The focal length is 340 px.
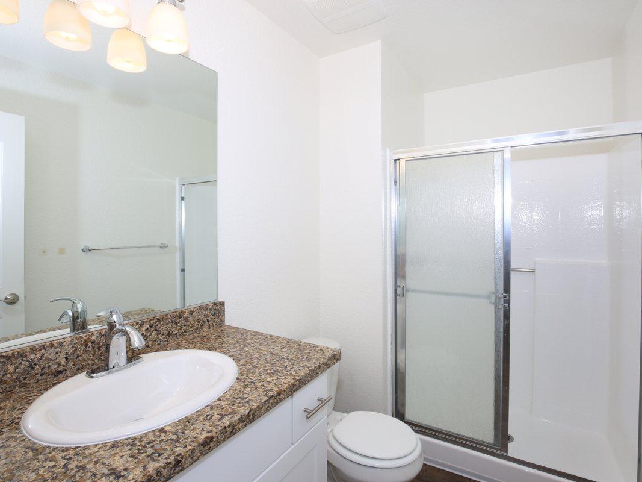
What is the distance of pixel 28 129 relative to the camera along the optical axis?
94 centimetres

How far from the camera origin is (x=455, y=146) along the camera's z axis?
6.09ft

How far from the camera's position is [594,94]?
87.1 inches

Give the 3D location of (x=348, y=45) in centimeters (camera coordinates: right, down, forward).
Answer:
(16, -118, 203)

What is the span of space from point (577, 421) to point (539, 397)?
0.24m

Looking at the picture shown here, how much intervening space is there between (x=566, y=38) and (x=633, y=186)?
0.95 metres

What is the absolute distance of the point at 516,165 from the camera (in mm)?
2441

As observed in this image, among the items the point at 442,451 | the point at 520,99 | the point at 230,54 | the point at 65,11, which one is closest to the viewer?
the point at 65,11

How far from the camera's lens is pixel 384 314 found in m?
2.02

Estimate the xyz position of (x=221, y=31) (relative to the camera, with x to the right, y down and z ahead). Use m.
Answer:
(-0.45, -0.94, 1.51)

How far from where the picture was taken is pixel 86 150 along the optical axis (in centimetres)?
106

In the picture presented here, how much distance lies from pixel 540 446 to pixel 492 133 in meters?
2.11

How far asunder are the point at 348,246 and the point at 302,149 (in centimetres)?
65

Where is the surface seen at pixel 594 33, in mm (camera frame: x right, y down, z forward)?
(1541, -1169, 1883)

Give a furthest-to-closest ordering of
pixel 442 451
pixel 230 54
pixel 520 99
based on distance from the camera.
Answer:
pixel 520 99 > pixel 442 451 > pixel 230 54

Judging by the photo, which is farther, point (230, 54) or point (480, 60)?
point (480, 60)

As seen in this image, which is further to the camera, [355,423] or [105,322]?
[355,423]

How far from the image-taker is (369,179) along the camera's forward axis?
6.62ft

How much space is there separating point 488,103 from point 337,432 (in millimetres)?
2461

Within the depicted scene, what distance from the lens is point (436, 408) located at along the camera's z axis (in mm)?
1970

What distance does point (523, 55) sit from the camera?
2141 mm

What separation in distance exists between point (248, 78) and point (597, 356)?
8.92ft

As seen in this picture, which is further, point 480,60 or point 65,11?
point 480,60
